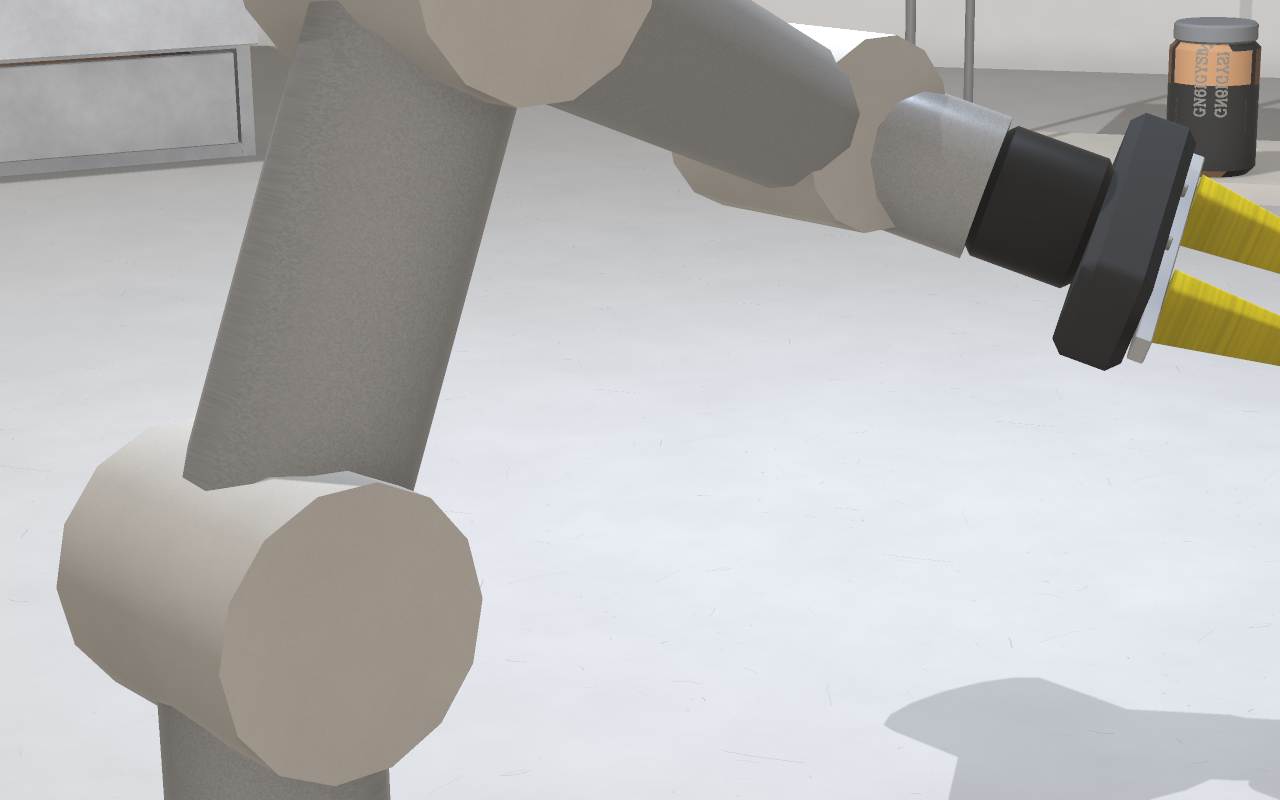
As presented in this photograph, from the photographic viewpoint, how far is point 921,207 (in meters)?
0.878

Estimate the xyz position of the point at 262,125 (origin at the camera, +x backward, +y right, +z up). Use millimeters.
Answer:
(-2420, -372, 270)

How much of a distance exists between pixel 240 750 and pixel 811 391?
34.45 inches

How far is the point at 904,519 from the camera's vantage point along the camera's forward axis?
1176mm

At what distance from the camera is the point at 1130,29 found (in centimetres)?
269.1

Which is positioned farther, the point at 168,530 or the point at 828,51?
the point at 828,51

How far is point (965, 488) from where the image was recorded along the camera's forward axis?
122.3 cm

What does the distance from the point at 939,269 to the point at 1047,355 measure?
0.254 metres

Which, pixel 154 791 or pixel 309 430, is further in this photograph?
pixel 154 791

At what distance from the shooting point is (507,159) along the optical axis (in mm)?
2203

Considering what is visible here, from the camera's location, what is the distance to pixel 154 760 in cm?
90.9

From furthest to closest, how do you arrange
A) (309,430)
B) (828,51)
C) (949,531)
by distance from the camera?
(949,531) → (828,51) → (309,430)

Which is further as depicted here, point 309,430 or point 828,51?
point 828,51

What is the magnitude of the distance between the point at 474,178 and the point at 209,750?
0.146m

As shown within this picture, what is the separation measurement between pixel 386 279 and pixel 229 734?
10.8 cm

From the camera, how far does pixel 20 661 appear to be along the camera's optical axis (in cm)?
101.0

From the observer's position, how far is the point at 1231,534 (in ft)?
3.763

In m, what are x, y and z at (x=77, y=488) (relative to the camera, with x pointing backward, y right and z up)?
(-1.244, -0.285, -0.045)

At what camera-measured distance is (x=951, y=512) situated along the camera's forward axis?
3.889 feet

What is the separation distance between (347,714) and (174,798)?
55 millimetres

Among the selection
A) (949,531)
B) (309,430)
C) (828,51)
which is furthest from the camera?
(949,531)

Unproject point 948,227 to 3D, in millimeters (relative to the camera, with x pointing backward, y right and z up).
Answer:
(-879, 110, 62)

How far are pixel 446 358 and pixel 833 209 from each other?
31.4 centimetres
